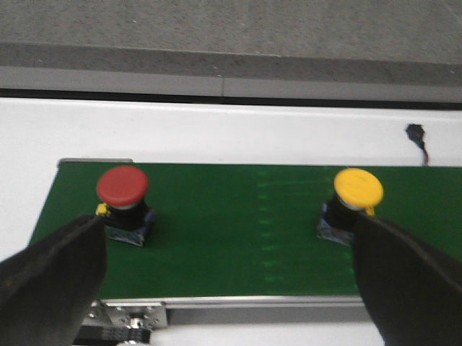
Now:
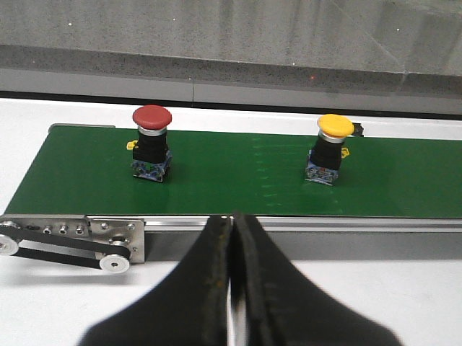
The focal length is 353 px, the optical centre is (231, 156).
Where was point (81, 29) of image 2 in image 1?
[92, 12]
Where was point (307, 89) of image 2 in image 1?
[362, 84]
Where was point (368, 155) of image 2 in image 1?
[441, 197]
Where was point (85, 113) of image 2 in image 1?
[102, 117]
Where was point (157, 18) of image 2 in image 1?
out of view
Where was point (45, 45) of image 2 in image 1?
[51, 42]
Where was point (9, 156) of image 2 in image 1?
[21, 181]
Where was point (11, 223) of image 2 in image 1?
hidden
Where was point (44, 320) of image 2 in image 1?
out of view
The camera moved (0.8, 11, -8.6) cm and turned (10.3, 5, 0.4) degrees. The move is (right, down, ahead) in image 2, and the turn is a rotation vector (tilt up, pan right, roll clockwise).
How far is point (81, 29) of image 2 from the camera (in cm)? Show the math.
Match in image 1: (92, 12)
Lens distortion: small
Without the rotation = (92, 12) rotated by (-10.3, -5, -0.4) degrees = (63, 79)
Shift in y = 79 − 29 = 50 px
Pixels from centre = 79 − 156 = -77 px
Depth = (focal length × move down − pixels from centre × move ahead) ÷ shift = (353 × 11 − (-77) × (-8.6)) ÷ 50 = (3883 − 662.2) ÷ 50 = 3220.8 ÷ 50 = 64.4 cm
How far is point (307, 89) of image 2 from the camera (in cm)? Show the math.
Match in image 1: (362, 84)
Lens distortion: small
Without the rotation = (362, 84) rotated by (-10.3, -5, -0.4) degrees = (325, 149)
Shift in y = 149 − 89 = 60 px
Pixels from centre = 149 − 156 = -7 px
Depth = (focal length × move down − pixels from centre × move ahead) ÷ shift = (353 × 11 − (-7) × (-8.6)) ÷ 60 = (3883 − 60.2) ÷ 60 = 3822.8 ÷ 60 = 63.7 cm
